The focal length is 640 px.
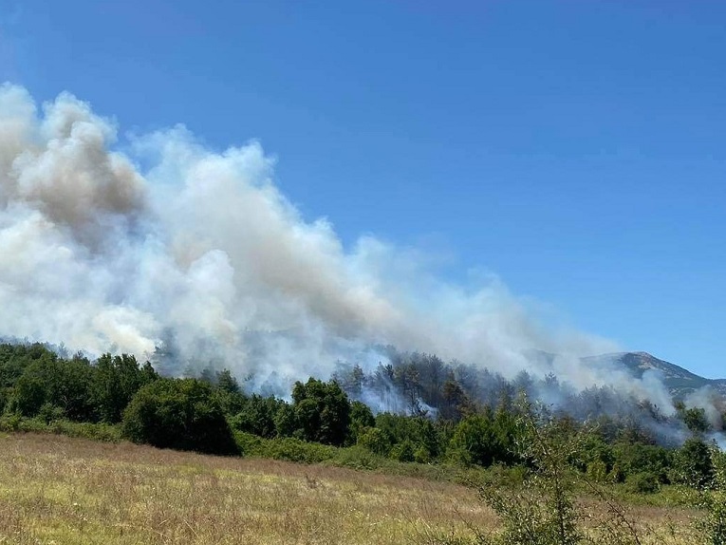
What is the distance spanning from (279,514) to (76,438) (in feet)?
151

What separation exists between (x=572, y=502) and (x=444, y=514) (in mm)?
16480

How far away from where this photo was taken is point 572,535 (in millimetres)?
7521

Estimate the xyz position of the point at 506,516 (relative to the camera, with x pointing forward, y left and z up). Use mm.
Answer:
(7637, -1671, -2864)

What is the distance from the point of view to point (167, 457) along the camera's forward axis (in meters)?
44.5

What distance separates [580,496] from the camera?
7975 mm

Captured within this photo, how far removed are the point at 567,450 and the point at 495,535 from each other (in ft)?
5.60

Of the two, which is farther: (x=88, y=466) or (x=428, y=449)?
(x=428, y=449)

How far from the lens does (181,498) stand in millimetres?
20848

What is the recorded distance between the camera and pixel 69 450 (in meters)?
38.3

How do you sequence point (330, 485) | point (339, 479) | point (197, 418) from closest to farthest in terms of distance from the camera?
point (330, 485) → point (339, 479) → point (197, 418)

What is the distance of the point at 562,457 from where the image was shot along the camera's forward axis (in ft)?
24.5

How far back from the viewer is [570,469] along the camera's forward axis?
7.64m

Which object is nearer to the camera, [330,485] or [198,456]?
[330,485]

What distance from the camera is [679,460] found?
8.75 m

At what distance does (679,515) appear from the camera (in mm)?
33764

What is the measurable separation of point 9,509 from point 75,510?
1803 millimetres

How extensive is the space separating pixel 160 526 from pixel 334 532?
182 inches

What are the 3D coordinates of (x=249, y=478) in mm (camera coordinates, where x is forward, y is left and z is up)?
(32867, 5872, -10575)

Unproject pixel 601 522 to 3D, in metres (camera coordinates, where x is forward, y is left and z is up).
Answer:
(7.64, -2.76, -2.91)

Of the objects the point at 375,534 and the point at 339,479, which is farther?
the point at 339,479

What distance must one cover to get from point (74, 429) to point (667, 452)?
63539 millimetres

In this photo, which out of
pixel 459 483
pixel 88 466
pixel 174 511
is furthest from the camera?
pixel 459 483
